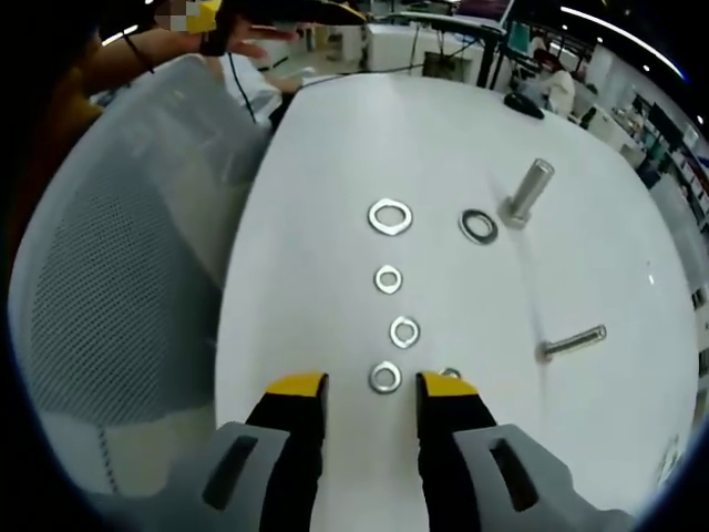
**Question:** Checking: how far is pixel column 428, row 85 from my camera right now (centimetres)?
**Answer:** 33.9 centimetres

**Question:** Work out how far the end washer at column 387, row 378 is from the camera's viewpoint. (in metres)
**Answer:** 0.127 metres

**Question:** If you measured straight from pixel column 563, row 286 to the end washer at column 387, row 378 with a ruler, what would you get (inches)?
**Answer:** 6.7 inches

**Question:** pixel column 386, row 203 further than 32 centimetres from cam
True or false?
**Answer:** false

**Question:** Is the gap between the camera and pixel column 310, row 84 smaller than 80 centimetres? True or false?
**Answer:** true

